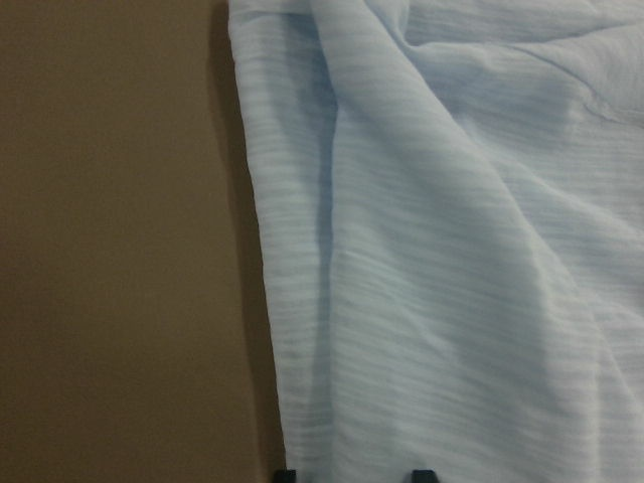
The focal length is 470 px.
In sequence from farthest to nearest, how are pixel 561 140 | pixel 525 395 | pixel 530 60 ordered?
pixel 561 140 > pixel 530 60 > pixel 525 395

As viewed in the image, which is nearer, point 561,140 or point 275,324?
point 275,324

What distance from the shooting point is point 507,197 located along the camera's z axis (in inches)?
6.17

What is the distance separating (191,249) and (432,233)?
8.7 centimetres

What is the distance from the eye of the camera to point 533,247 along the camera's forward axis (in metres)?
0.154

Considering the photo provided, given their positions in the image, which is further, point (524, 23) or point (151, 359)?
point (524, 23)

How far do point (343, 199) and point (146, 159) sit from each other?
7.4 cm

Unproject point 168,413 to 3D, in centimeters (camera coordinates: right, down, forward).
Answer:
(-5.3, 5.8, 16.1)

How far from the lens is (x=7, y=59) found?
16.5 centimetres

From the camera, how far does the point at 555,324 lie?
0.150 m

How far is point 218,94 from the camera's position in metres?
0.184

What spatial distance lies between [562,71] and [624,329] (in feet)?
0.379

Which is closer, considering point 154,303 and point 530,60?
point 154,303

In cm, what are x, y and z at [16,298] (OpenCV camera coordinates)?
(-10.1, 1.8, 15.4)

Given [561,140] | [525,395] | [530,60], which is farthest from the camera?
[561,140]

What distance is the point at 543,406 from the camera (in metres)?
0.149

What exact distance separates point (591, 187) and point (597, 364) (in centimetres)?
9.9

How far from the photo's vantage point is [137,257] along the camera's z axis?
16.6cm

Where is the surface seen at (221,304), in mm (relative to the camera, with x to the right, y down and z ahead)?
(-37, 22, 172)

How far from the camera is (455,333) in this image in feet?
0.518

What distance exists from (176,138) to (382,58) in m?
0.081

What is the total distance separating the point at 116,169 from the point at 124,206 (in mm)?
14

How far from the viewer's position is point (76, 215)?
16.3cm
